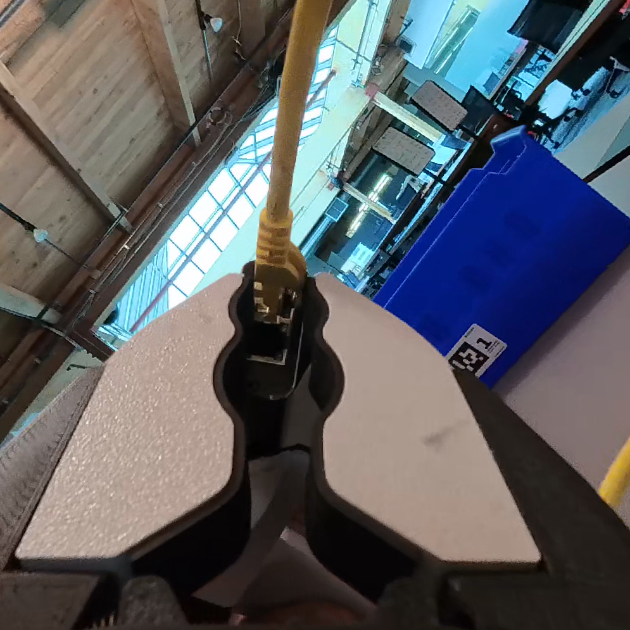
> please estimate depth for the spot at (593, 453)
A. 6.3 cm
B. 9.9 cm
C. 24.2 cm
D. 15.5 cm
C.
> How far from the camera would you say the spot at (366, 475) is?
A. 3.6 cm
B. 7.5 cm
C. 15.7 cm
B.
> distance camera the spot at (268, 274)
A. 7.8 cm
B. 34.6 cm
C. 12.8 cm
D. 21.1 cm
C.
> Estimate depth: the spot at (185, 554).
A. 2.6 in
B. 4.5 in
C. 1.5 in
A.
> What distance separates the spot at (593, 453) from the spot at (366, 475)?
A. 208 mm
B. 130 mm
A.
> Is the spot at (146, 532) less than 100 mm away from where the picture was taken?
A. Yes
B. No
A.
